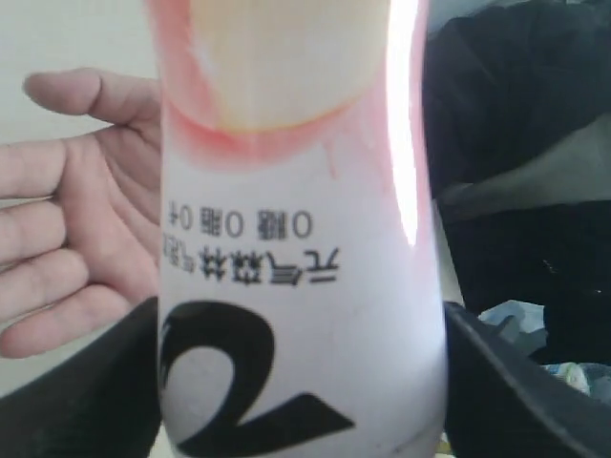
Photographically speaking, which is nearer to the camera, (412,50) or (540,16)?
(412,50)

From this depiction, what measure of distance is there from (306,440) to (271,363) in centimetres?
1.4

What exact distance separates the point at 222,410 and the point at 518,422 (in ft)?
0.159

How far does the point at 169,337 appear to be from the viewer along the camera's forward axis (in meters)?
0.086

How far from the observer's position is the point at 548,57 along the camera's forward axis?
448 millimetres

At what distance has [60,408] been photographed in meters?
0.069

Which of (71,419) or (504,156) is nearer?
(71,419)

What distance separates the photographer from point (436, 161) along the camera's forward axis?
0.475 meters

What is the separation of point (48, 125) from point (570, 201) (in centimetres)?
50.7

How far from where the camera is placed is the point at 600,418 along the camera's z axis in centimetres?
7.0

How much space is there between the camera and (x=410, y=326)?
3.27 inches

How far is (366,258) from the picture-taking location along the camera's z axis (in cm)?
7.8

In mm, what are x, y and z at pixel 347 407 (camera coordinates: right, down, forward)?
(7, 33, 79)

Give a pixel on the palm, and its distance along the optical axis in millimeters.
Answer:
(75, 230), 204 millimeters

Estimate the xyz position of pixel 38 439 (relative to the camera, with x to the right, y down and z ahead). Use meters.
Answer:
(-0.034, 0.029, 0.060)

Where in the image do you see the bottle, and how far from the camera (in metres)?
[295, 239], 0.075 metres

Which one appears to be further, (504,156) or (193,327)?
(504,156)

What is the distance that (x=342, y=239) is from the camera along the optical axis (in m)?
0.076

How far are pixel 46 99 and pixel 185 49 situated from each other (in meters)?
0.145
